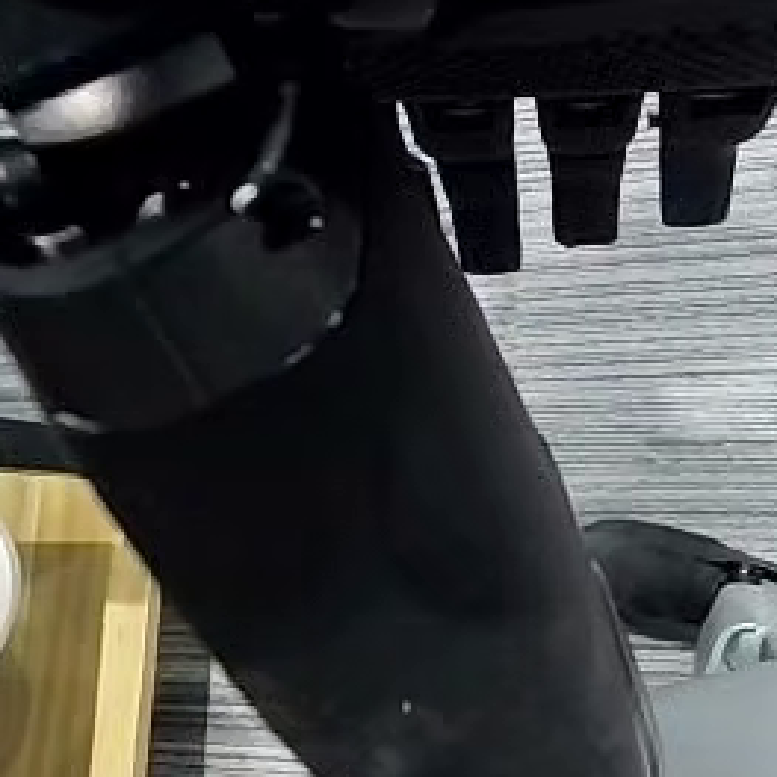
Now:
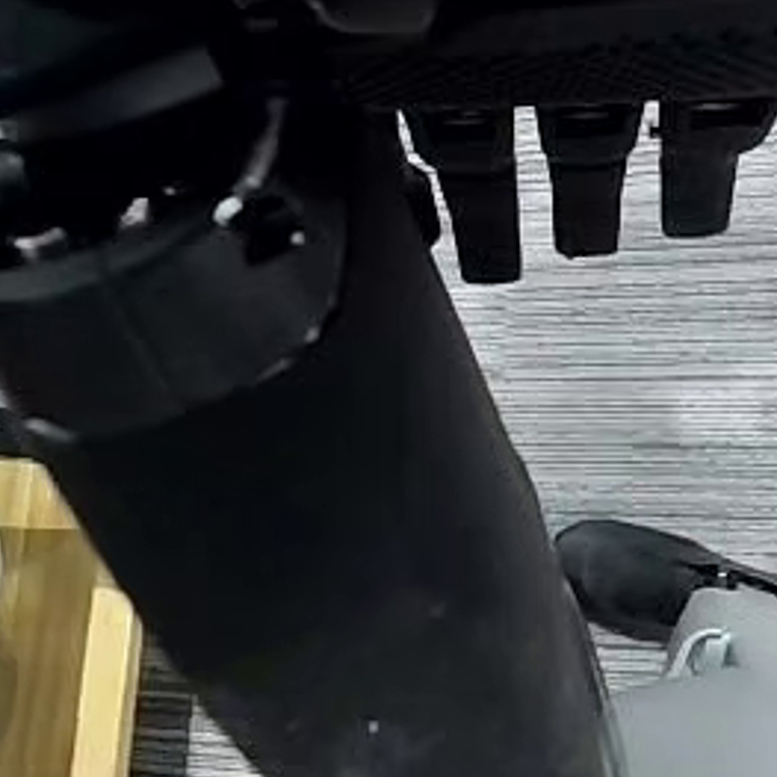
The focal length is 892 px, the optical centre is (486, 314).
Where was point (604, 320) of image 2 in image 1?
[613, 317]
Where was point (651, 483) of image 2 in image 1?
[667, 480]
